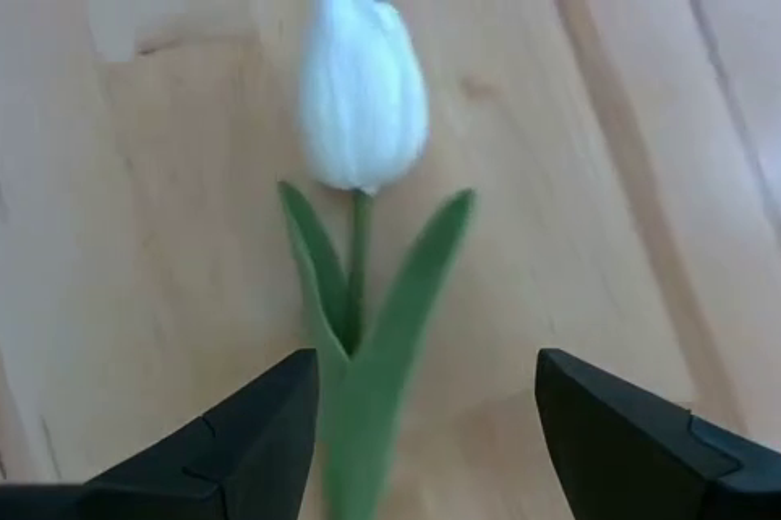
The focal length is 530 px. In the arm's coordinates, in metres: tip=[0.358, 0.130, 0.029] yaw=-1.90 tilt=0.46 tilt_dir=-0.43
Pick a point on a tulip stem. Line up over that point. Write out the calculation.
Tulip stem: pixel (358, 253)
Going straight down, the gripper lands at: (422, 366)
Error right in the picture ≈ -0.017 m
Error up in the picture ≈ 0.031 m
Picture right, in the arm's axes = (cos(yaw), sin(yaw)) = (cos(-1.90), sin(-1.90)) = (-0.323, -0.946)
Picture up, in the arm's axes = (-sin(yaw), cos(yaw)) = (0.946, -0.323)
Move = error right × picture right + error up × picture up = -0.017 × (-0.323, -0.946) + 0.031 × (0.946, -0.323) = (0.035, 0.006) m
Target = tip + move = (0.358, 0.130) + (0.035, 0.006) = (0.393, 0.136) m
Length of the move = √(0.035² + 0.006²) = 0.036 m
Lined up before the move (within 0.02 m)? 0.036 ≥ 0.02, so no
